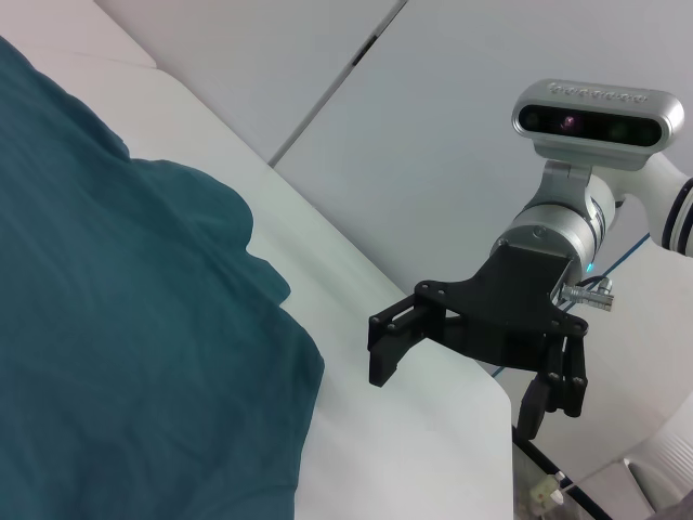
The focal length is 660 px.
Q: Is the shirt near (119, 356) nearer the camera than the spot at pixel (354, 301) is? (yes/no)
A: Yes.
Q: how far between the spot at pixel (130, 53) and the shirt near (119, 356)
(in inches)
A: It comes to 21.3 inches.
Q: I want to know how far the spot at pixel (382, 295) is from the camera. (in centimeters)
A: Its depth is about 75.3 centimeters.
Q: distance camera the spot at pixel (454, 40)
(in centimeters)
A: 74.3 centimeters, roughly.
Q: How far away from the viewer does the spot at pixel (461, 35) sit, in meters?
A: About 0.739 meters from the camera.
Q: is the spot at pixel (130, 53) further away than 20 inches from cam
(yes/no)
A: Yes.
